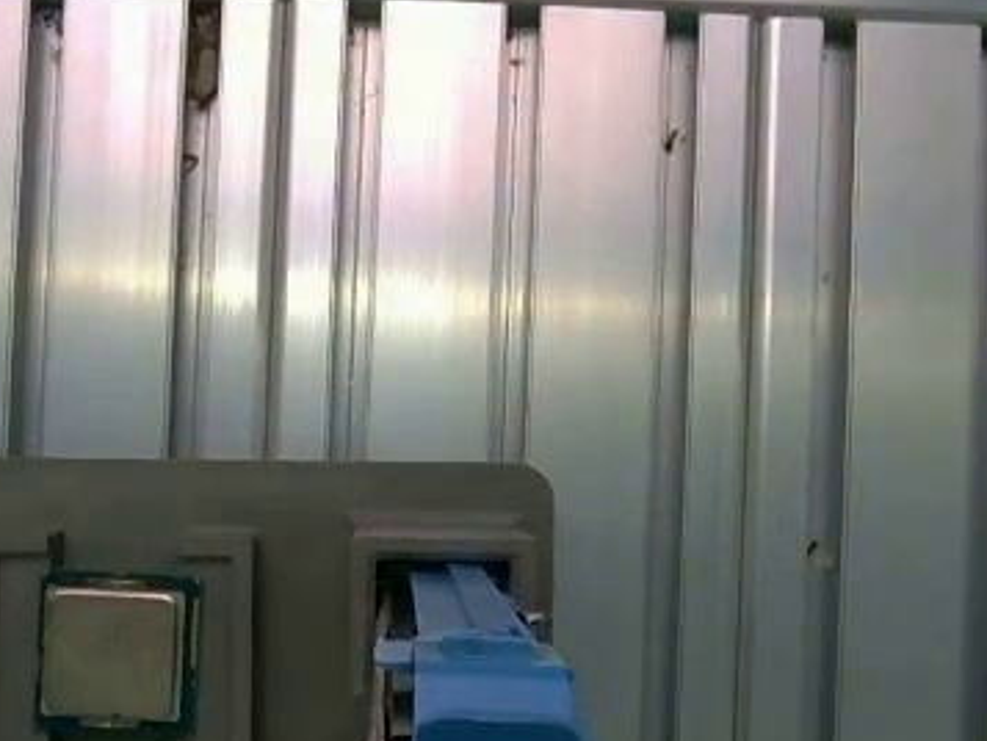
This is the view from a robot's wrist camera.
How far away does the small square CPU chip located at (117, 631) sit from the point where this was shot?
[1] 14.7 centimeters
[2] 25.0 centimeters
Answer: [2] 25.0 centimeters
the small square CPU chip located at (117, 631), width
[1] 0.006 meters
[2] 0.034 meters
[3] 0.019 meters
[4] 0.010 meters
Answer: [2] 0.034 meters
